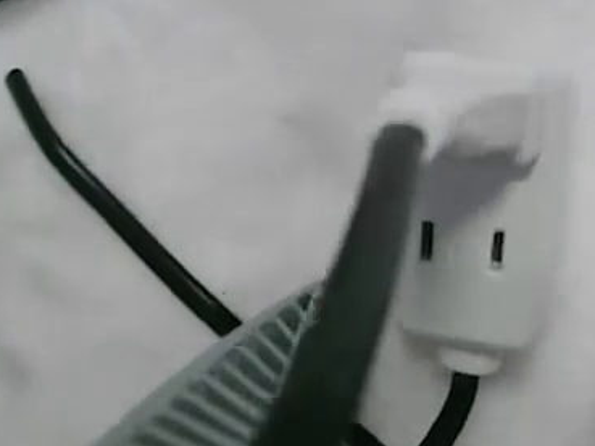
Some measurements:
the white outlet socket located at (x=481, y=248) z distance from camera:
13.3 centimetres
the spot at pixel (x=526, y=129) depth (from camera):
13.4 centimetres
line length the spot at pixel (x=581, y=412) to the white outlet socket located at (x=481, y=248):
4.2 centimetres
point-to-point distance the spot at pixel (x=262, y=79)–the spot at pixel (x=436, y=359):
6.6 centimetres
